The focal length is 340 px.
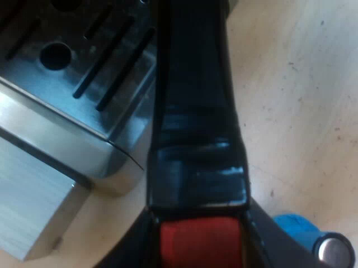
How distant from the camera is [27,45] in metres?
0.208

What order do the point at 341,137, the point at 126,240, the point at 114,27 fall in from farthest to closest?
the point at 341,137, the point at 114,27, the point at 126,240

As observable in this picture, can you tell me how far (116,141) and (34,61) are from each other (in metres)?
0.070

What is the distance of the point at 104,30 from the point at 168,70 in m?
0.131

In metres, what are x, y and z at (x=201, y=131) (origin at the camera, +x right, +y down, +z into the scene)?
(0.005, -0.003, 0.095)

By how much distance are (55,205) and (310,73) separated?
222 millimetres

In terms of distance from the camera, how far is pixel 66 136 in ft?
0.649

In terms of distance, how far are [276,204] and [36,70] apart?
0.619 feet

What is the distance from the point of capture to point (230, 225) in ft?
0.293

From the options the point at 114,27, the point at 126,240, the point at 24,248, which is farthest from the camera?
the point at 114,27

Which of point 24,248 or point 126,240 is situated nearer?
point 126,240

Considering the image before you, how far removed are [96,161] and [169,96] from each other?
11.1 centimetres

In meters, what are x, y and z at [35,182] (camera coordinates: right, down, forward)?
(-0.084, 0.023, 0.194)

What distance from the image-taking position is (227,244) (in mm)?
88

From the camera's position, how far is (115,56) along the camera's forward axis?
211 millimetres

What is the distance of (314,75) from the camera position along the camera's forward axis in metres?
0.286

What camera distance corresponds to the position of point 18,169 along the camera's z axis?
195mm

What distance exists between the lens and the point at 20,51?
206 millimetres

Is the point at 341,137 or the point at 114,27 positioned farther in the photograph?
the point at 341,137

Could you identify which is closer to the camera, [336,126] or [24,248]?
[24,248]

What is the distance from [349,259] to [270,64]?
0.540 feet

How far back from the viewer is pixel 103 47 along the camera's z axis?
211 mm

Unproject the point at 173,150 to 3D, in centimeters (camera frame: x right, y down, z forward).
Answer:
(-0.3, 0.2, 9.3)
